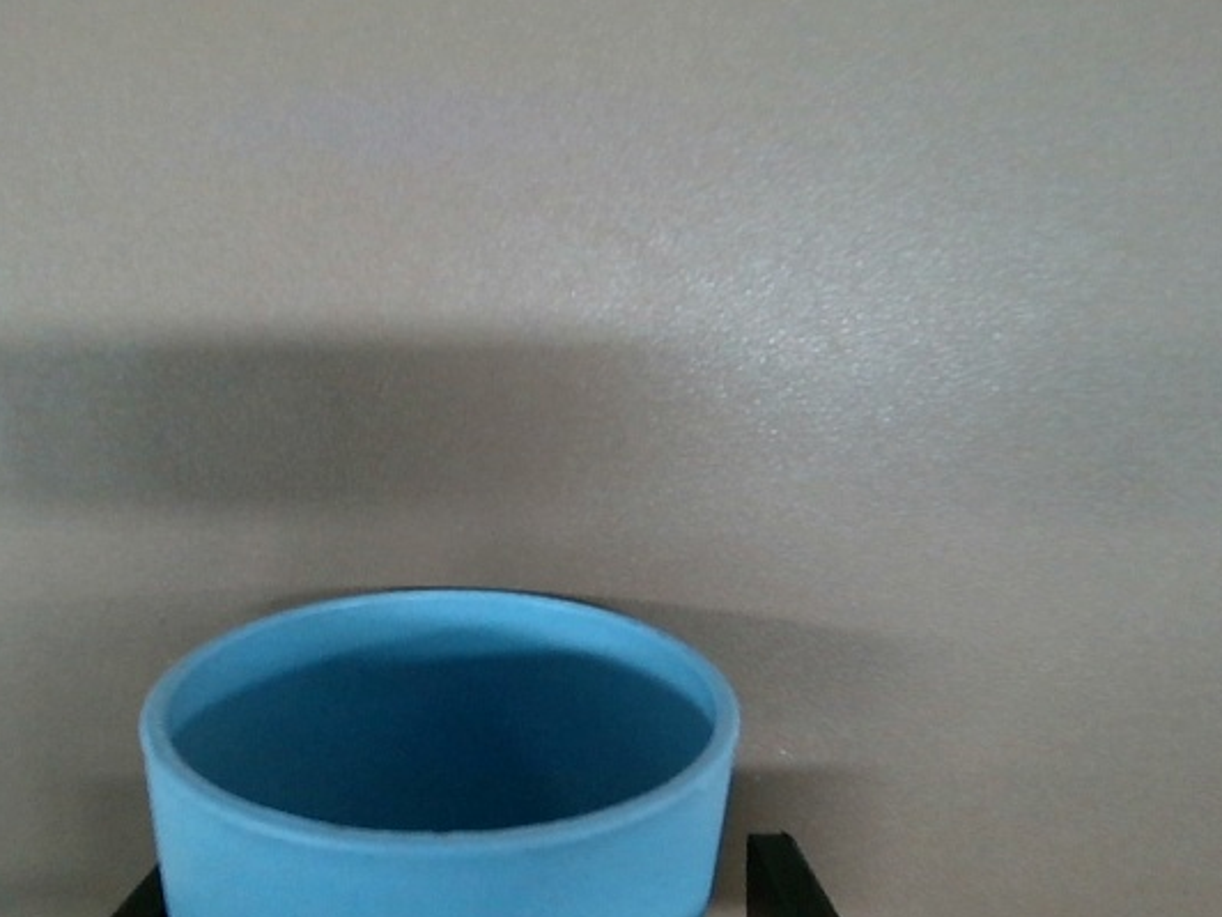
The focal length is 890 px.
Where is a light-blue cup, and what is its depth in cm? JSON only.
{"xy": [439, 803], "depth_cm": 16.1}
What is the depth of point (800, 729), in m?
0.156
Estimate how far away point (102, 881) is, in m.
0.166
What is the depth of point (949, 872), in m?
0.161
